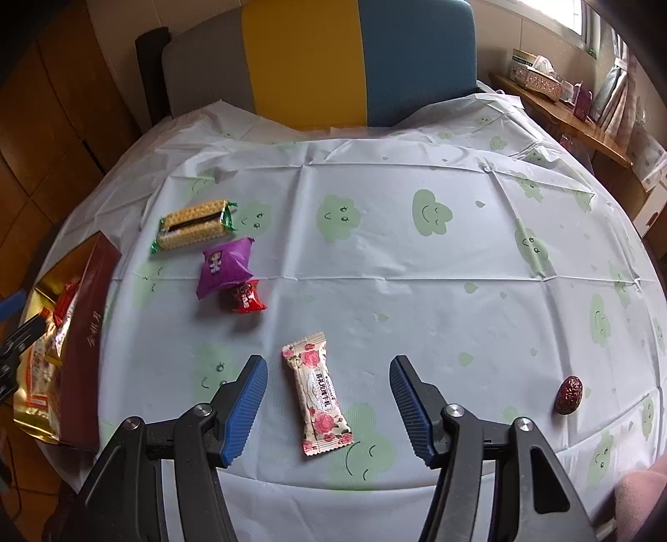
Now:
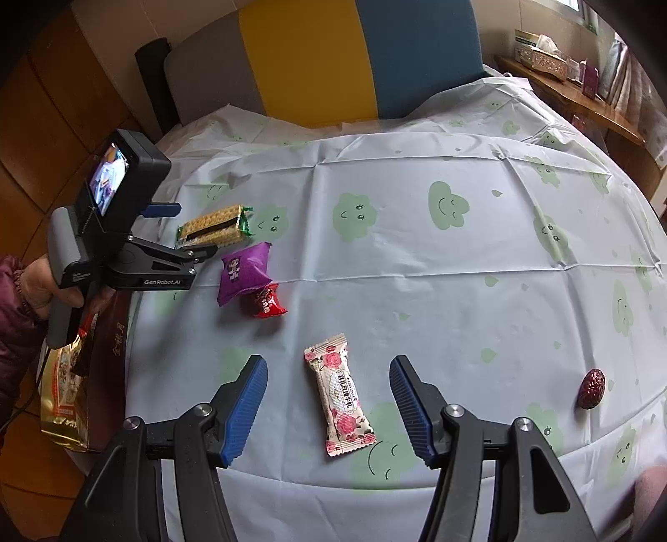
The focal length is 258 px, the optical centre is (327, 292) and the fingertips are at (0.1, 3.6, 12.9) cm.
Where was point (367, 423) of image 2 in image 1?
[345, 422]
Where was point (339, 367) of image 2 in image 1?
[318, 365]
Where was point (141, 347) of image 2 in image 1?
[117, 338]
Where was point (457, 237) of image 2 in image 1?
[438, 244]
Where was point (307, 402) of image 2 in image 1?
[284, 400]
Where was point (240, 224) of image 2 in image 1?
[223, 218]
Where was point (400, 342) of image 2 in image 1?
[378, 343]
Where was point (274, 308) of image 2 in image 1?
[253, 303]
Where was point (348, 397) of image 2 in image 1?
[326, 395]
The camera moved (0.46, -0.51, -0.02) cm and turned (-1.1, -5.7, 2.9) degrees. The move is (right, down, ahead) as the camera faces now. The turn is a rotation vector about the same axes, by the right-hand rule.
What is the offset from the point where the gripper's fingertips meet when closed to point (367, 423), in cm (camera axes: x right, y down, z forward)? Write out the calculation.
In image 1: (345, 422)
Lens distortion: too large to triangulate
Depth by eye ≈ 15.5 cm
Right of the camera ≈ 2.7 cm
Down from the camera ≈ 8.8 cm
Offset = (right, down, depth) − fingertips = (2.7, 8.8, 15.5) − (0.1, 3.6, 12.9) = (2.6, 5.2, 2.6) cm
Between the fingers? no
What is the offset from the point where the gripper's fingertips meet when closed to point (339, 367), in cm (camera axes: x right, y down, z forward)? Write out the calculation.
In image 1: (318, 365)
Lens distortion: small
With the camera's turn undone = (318, 365) rotated by (1.1, 5.7, -2.9) degrees = (347, 360)
Disparity in x = 347 − 339 = 8 px, too small to triangulate
Depth by eye ≈ 17.3 cm
Right of the camera ≈ 0.9 cm
Down from the camera ≈ 5.2 cm
Offset = (right, down, depth) − fingertips = (0.9, 5.2, 17.3) − (0.1, 3.6, 12.9) = (0.8, 1.6, 4.4) cm
Between the fingers? no
